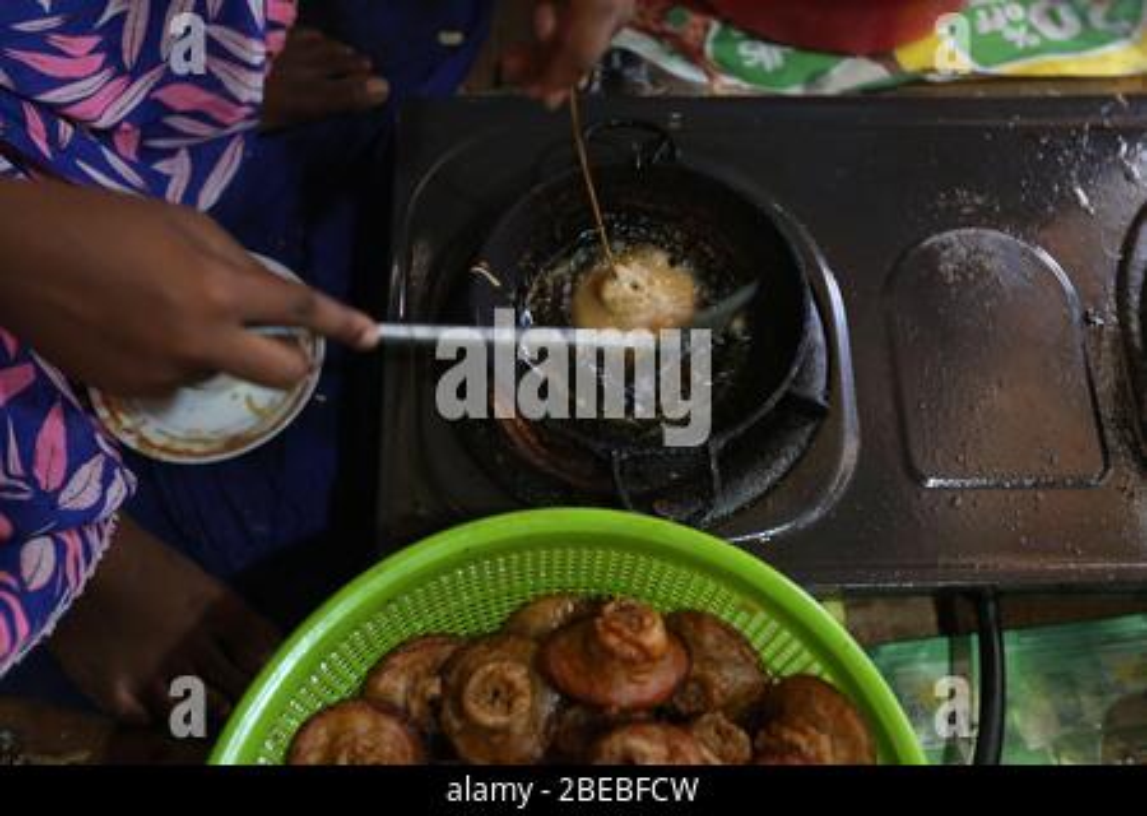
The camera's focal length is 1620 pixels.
teleop here, will the golden fried sweet located at column 615, row 659 fit between the pads at 11 cm open? Yes or no?
Answer: Yes.
Check whether the black frying pan located at column 686, row 235 measures more than 40 cm from side to side. Yes or no?
Answer: No.
For a two-finger grasp, how wide is the white ceramic plate located at column 210, row 411?
Answer: I'd estimate 14.2 cm.
How far does the white ceramic plate located at column 210, row 411 lie from the point of view of this shot?
Answer: 110.7 cm from the camera.
What's the z-distance of the green plastic basket located at column 528, row 572 from the camera?
Answer: Looks like 82.5 cm.
length the pile of fried food located at column 584, row 697 please
Answer: Around 26.3 cm long.
